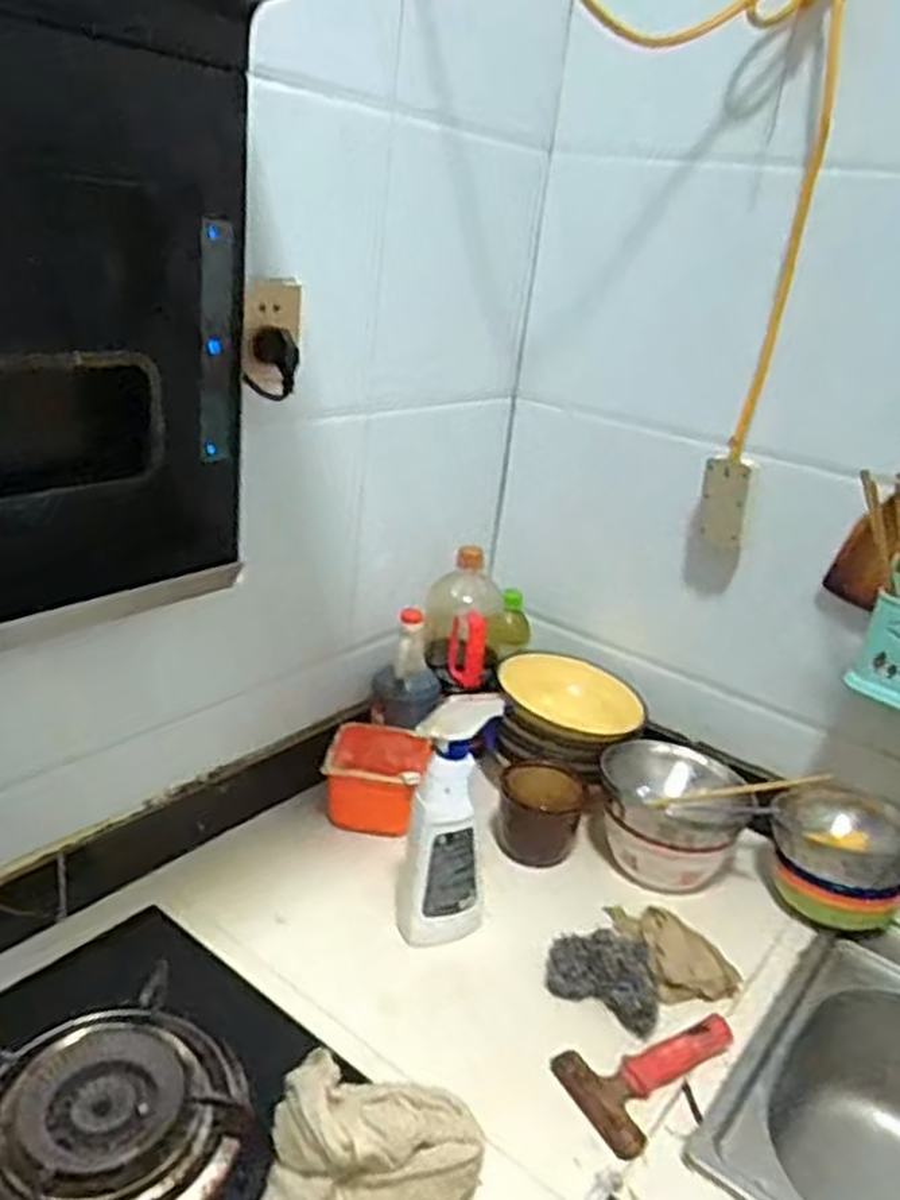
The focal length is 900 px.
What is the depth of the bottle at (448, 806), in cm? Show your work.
Edges: (463, 694), (435, 946)
Actual size ≈ 24.7 cm
Apparent size = √((463 − 435)² + (946 − 694)²) = 254 px
Depth = focal length × actual size / apparent size = 900 × 24.7 / 254 = 87.5 cm
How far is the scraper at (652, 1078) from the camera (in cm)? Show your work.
Edges: (586, 1119), (720, 1015)
Actual size ≈ 14.7 cm
Apparent size = √((720 − 586)² + (1119 − 1015)²) = 170 px
Depth = focal length × actual size / apparent size = 900 × 14.7 / 170 = 77.8 cm
